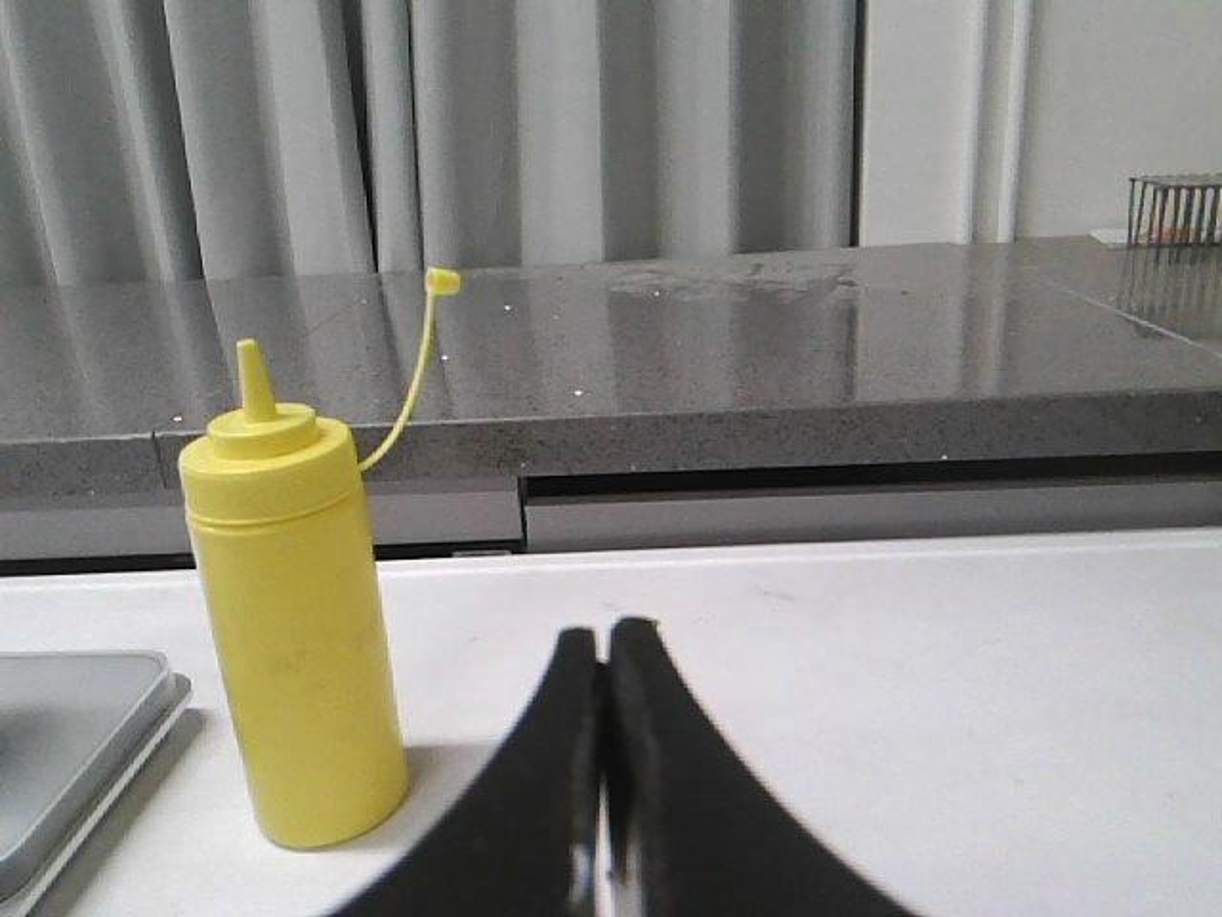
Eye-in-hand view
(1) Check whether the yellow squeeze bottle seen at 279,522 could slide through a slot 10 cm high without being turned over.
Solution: No.
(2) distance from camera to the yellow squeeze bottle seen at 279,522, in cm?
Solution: About 33.4 cm.
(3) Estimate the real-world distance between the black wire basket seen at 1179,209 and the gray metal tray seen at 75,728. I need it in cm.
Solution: About 109.5 cm.
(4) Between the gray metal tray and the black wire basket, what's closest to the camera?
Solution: The gray metal tray.
